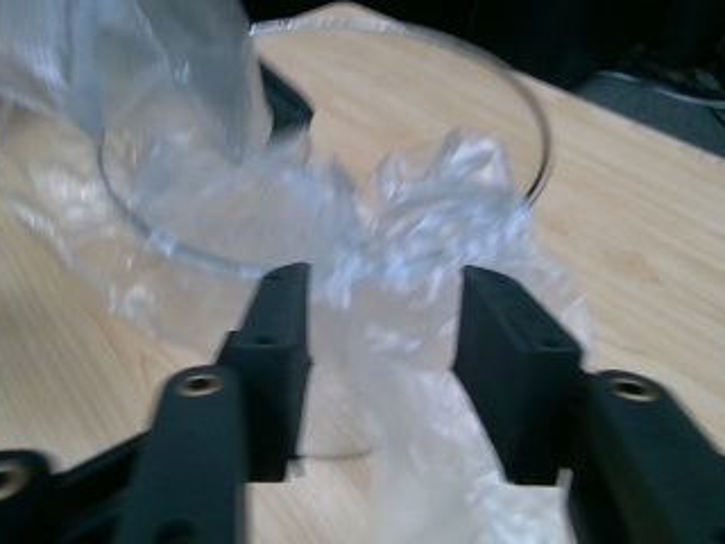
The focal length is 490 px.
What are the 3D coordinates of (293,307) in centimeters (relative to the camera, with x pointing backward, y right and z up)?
(-8.5, -1.2, -0.6)

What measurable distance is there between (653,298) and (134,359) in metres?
0.33

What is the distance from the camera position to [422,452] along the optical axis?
0.828 feet

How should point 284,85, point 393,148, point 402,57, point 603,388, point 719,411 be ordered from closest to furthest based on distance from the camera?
point 603,388, point 284,85, point 719,411, point 393,148, point 402,57

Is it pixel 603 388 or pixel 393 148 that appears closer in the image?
pixel 603 388

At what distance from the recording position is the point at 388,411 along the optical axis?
263 mm

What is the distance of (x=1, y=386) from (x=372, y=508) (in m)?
0.23

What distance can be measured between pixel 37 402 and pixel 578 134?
46.7 cm

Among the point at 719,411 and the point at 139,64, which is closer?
the point at 139,64

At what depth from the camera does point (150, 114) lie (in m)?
0.17

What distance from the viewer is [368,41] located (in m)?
0.57

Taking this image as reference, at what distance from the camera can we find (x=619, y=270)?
1.134 ft

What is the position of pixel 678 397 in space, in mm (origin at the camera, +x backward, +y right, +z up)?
(-284, 178, -71)

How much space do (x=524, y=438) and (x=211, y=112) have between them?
15.9 cm

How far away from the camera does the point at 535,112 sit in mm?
477

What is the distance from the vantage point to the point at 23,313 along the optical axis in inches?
12.36

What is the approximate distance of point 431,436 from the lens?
255 mm
